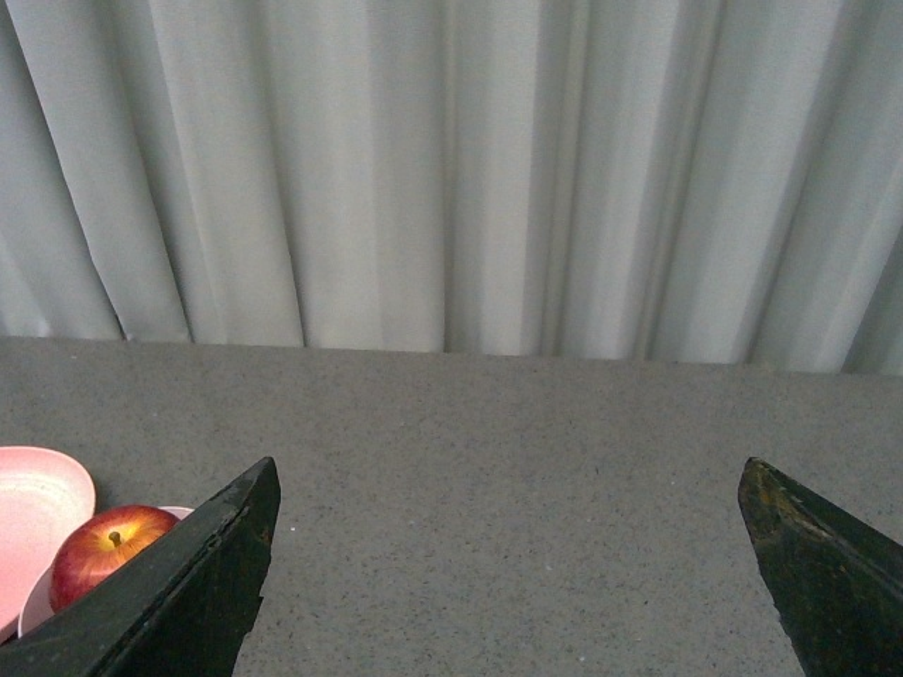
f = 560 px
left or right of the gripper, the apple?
Left

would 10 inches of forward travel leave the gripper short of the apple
No

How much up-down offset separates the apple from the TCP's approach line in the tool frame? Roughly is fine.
8 inches down

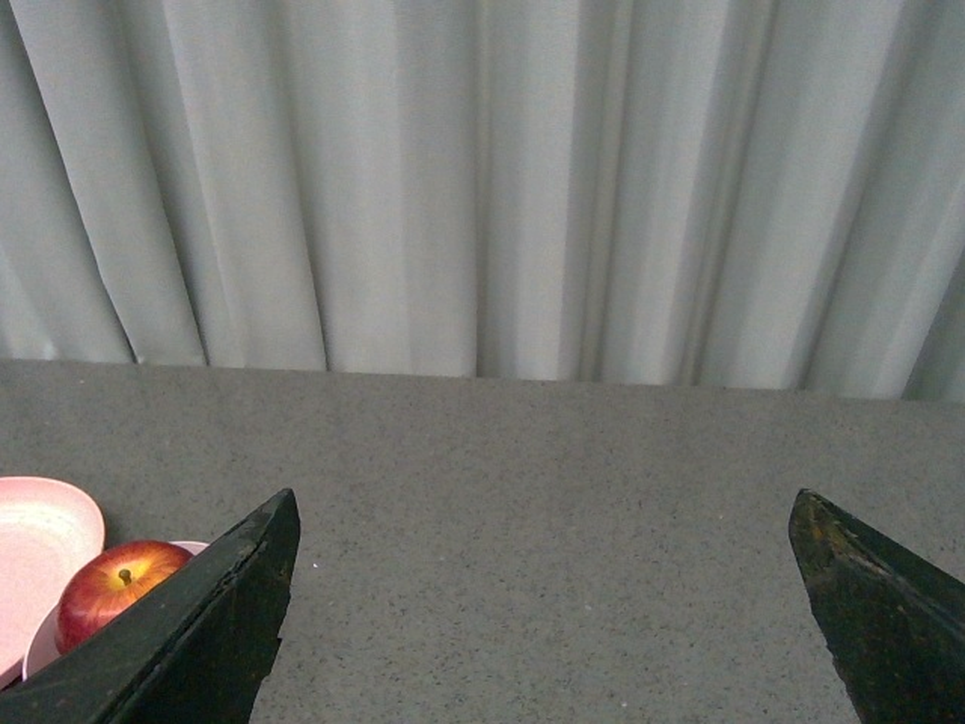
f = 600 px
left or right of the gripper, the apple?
Left

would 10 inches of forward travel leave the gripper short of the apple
No

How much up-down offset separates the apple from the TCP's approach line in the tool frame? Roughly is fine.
7 inches down

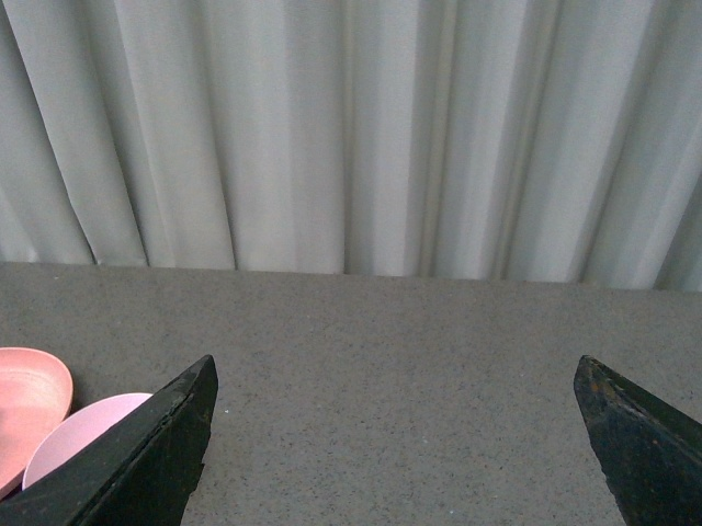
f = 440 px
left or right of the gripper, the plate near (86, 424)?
Left

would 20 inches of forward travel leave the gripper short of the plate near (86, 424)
No

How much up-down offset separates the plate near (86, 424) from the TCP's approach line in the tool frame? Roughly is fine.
10 inches down

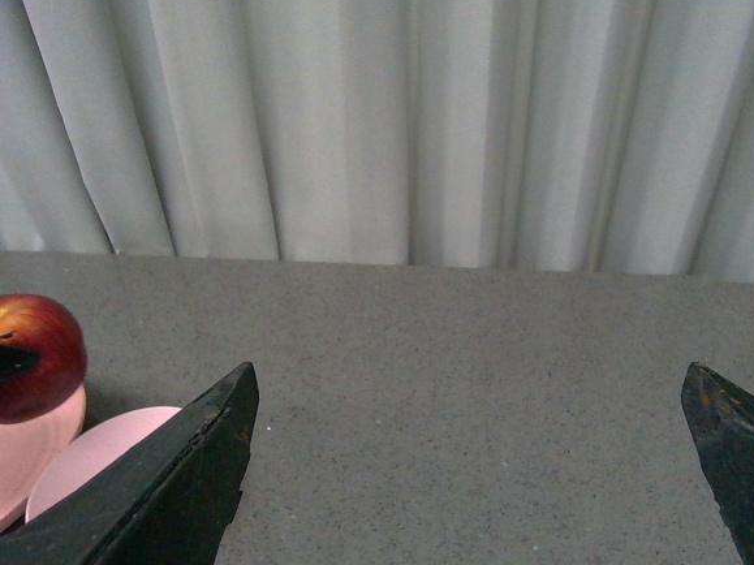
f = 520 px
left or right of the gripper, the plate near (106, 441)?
Left

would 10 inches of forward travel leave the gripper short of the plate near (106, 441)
No

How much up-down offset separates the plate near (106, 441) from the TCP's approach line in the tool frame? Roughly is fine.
10 inches down

